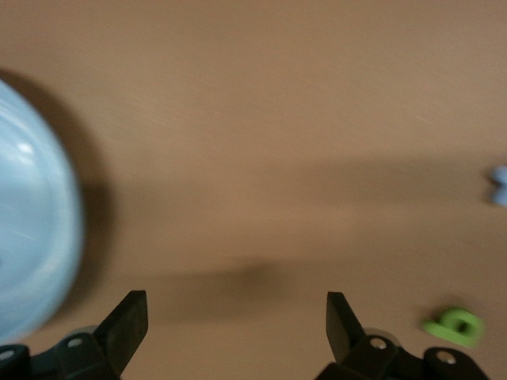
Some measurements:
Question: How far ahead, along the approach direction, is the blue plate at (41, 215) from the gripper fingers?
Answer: Close to 2.2 inches.

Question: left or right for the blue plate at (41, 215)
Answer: It's left for the blue plate at (41, 215).

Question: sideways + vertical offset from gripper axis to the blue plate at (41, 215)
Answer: Move 5.6 inches to the left and 1.6 inches up.

